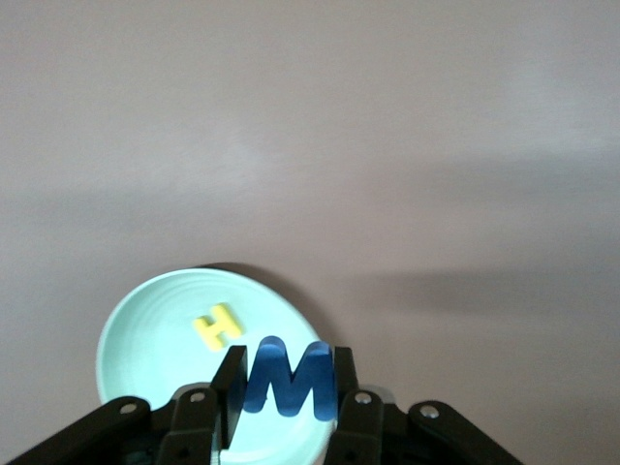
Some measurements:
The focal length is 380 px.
Input: How far away from the viewer does the mint green plate at pixel (145, 340) sit? Reply in plain English.
Output: About 321 millimeters.
Input: What's the z-distance of the spot at (480, 204) from the camera? Reply in plain English.
Output: Around 271 millimeters.
Input: How far off is the spot at (411, 307) from whoever took this picture? Reply in plain English.
Output: That's 291 millimeters.
Input: Do you think the spot at (258, 169) or the spot at (470, 428) is closer to the camera? Reply in plain English.
Output: The spot at (470, 428) is closest.
Input: What's the distance to the spot at (433, 344) from the camera position? Reply in plain English.
Output: About 293 millimeters from the camera.
Input: Give the depth of the spot at (399, 307) relative to the camera. Reply in plain English.
Output: Somewhere near 292 millimeters.
Input: Need depth of the spot at (440, 332) from the camera. Reply in plain English.
Output: 291 millimeters from the camera.
